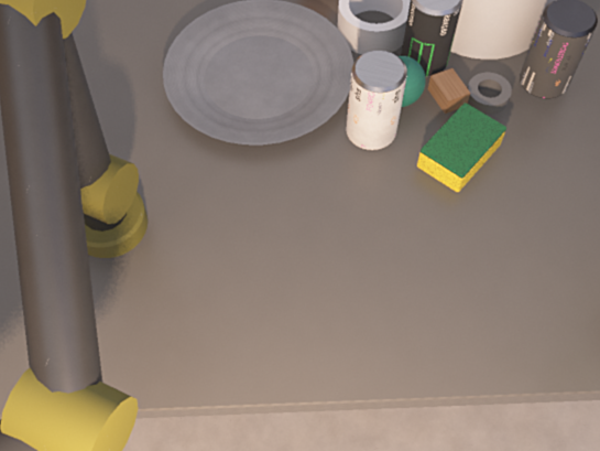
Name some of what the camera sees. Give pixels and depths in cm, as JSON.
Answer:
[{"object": "can", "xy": [432, 23], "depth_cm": 99.0}, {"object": "block", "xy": [448, 90], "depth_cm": 103.3}]

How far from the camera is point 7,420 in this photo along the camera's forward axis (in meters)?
0.58

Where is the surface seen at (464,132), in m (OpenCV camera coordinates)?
(0.207, -0.117, 0.985)

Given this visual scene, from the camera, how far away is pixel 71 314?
590 mm

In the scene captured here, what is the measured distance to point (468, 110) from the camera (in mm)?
1003

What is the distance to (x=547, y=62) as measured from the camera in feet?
3.29

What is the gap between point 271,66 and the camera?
42.72 inches

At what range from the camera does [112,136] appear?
102.8 cm

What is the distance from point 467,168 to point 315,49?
0.960 ft

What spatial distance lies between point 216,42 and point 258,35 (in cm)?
6.2

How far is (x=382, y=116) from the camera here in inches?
37.50

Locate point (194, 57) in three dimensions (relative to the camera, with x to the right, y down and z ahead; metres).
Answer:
(-0.151, -0.238, 1.086)

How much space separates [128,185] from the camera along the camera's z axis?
2.854 ft
